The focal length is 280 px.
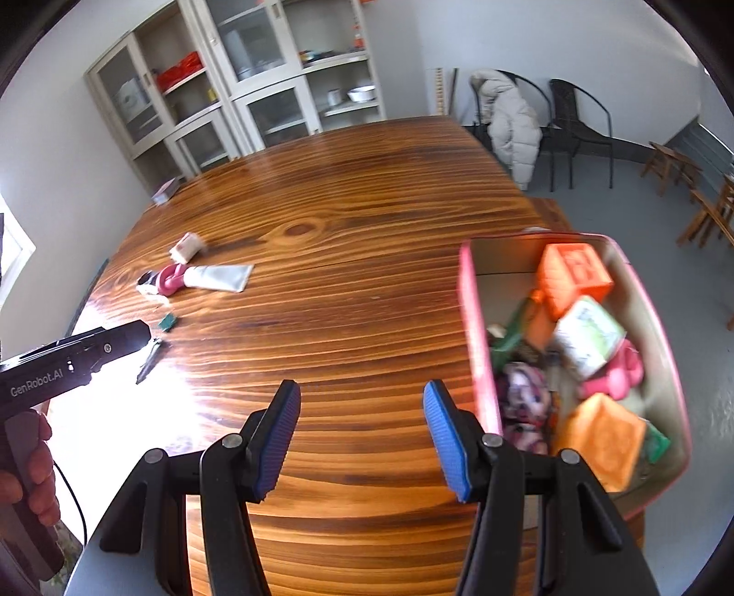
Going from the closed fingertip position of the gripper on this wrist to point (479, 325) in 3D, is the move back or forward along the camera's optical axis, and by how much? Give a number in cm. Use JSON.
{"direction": "forward", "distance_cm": 5.0}

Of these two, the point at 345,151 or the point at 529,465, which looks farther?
the point at 345,151

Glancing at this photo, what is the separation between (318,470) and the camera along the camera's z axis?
0.200 meters

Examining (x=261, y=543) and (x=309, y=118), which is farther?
(x=309, y=118)

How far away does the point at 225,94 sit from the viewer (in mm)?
1078

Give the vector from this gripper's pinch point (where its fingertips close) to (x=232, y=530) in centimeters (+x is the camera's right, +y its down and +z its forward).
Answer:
(-2.9, 1.1, -8.6)

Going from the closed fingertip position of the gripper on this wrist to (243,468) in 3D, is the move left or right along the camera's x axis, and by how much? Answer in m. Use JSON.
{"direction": "left", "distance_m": 0.035}

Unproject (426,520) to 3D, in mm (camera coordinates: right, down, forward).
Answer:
(48, 151, 162)

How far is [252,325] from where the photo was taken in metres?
0.299

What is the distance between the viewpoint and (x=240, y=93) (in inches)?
43.40

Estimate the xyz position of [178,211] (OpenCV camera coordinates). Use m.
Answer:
(-0.460, -0.258, 0.574)

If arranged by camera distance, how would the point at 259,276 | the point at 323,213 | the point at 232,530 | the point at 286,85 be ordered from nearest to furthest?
the point at 232,530 < the point at 259,276 < the point at 323,213 < the point at 286,85

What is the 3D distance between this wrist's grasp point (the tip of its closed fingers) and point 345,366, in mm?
122

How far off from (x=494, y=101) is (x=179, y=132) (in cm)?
193.7

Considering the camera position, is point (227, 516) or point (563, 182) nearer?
point (227, 516)

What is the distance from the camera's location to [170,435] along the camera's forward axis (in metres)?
0.237

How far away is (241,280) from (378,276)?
7.04 inches

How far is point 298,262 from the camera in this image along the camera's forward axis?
0.341m

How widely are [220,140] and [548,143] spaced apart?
2336 mm

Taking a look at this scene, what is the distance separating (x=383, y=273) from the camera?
0.995 ft

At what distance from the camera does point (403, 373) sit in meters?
0.235

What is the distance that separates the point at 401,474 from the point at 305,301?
199 mm

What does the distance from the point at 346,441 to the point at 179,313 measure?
11.65 inches

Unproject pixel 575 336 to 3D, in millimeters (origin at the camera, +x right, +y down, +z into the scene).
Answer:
(166, 18, 171)

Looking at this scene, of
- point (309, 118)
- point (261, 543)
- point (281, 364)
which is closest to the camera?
point (261, 543)

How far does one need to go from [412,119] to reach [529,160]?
1.180 m

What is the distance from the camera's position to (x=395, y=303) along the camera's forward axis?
27.8 centimetres
